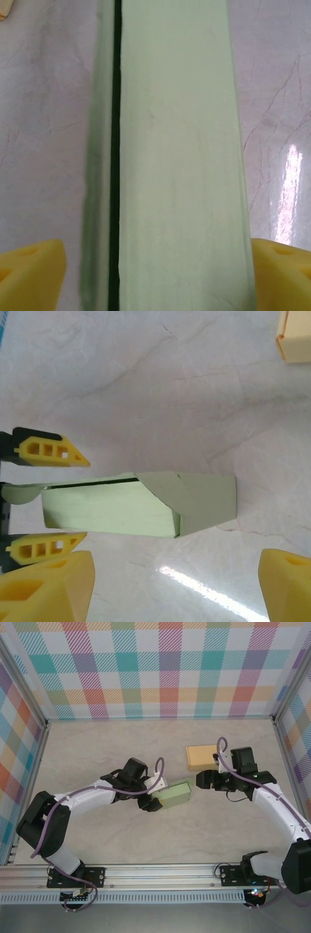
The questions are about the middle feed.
To line the gripper up with the pale green paper box at (142,505), it needs to move 21 mm to the left.
The along-axis distance from the fingertips to the pale green paper box at (142,505) works out to 74 mm.
